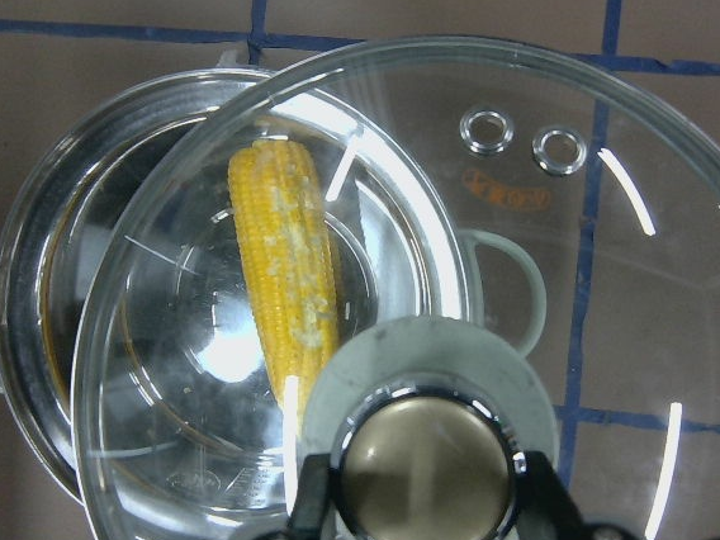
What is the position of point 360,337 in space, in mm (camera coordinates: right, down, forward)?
(0, 18, 158)

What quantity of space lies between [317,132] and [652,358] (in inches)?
11.06

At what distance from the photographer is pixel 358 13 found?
406mm

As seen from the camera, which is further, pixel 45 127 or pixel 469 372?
pixel 45 127

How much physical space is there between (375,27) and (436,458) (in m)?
0.342

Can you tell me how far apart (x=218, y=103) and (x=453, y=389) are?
211 mm

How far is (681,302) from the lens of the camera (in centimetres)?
38.5

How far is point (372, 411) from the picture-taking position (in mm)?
139

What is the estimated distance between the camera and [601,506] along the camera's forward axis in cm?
39.6

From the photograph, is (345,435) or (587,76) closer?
(345,435)

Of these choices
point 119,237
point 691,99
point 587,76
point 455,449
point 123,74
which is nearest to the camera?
point 455,449

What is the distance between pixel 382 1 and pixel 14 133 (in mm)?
285

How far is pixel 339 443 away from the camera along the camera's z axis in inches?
5.56

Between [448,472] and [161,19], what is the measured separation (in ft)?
1.311

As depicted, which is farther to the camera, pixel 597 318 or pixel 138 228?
pixel 597 318

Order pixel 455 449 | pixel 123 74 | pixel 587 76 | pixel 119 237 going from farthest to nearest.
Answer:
pixel 123 74 > pixel 119 237 > pixel 587 76 > pixel 455 449

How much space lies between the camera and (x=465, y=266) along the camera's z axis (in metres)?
0.269

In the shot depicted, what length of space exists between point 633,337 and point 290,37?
12.36 inches

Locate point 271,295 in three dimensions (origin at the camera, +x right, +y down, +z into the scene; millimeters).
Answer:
(-43, 13, 286)

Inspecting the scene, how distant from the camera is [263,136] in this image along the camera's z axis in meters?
0.275

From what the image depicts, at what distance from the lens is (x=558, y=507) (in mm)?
123

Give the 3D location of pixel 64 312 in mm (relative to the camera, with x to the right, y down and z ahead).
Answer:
(-158, 23, 321)

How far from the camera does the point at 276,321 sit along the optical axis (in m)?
0.289
